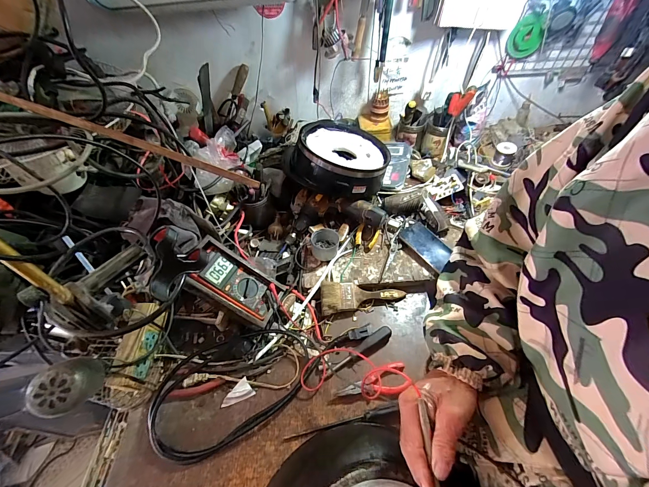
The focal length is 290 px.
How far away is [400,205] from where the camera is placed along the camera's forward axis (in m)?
0.765

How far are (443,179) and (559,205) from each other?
589mm

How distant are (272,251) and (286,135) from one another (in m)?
0.371

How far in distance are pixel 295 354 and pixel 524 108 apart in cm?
109.7

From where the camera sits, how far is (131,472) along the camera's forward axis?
47.8 cm

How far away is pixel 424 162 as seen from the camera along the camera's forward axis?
90.5 centimetres

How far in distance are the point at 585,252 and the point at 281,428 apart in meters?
0.508

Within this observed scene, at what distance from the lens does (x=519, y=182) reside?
1.217 ft

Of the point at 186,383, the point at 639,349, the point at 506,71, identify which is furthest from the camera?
the point at 506,71

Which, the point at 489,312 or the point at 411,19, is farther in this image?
the point at 411,19

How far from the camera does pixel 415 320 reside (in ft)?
2.138

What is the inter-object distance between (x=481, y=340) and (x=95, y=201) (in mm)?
810

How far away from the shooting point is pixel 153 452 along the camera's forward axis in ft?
1.617

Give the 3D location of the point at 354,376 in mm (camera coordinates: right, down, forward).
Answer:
(58, 257, 571)

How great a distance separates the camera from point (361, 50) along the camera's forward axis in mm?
803

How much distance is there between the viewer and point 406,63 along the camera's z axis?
881mm

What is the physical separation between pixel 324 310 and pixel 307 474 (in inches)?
11.47

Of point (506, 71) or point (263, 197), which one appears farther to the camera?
point (506, 71)

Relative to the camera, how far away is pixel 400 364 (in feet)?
1.910

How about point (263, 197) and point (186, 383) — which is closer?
point (186, 383)

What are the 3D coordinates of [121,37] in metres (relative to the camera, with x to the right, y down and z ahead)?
(-0.510, -0.517, 0.741)

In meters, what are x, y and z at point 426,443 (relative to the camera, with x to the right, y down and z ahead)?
(0.113, 0.223, 0.328)

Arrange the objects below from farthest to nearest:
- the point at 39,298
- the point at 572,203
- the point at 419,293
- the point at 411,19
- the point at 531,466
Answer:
the point at 411,19 > the point at 419,293 > the point at 39,298 > the point at 531,466 > the point at 572,203
